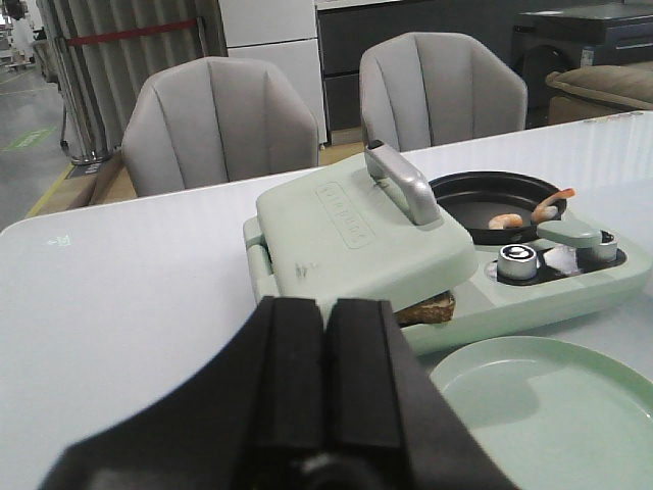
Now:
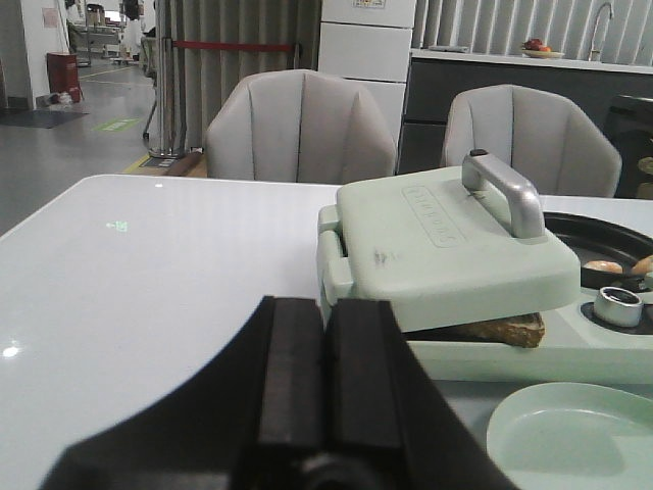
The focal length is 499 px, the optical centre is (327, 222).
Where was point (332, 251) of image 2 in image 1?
[259, 268]
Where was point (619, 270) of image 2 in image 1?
[519, 220]
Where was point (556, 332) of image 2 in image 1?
[467, 300]
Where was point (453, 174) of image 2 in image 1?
[359, 163]
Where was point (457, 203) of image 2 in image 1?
[365, 196]
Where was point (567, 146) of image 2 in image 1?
[476, 83]
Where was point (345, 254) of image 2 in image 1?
[272, 270]
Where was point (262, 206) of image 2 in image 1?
[193, 218]
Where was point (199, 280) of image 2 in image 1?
[143, 315]
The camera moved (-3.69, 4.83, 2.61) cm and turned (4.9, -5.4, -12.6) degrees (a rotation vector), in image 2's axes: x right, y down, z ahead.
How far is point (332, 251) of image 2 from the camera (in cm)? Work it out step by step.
Match in image 1: (259, 268)
Lens distortion: small
Without the rotation = (259, 268) rotated by (-4.9, 5.4, 12.6) degrees = (293, 300)
Shift in y = 300 - 251 = 49 px
Pixels from centre = 300 - 222 = 78 px
Depth = (focal length × move down - pixels from centre × move ahead) / shift = (499 × 4.83 - 78 × 2.61) / 49 = (2410.17 - 203.58) / 49 = 2206.59 / 49 = 45.0 cm
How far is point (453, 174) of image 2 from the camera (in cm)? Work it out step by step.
Match in image 1: (359, 163)
Lens distortion: small
Without the rotation = (359, 163) rotated by (-4.9, 5.4, 12.6) degrees = (414, 219)
Shift in y = 219 - 174 = 45 px
Pixels from centre = 219 - 222 = -3 px
Depth = (focal length × move down - pixels from centre × move ahead) / shift = (499 × 4.83 - (-3) × 2.61) / 45 = (2410.17 - (-7.83)) / 45 = 2418 / 45 = 53.7 cm
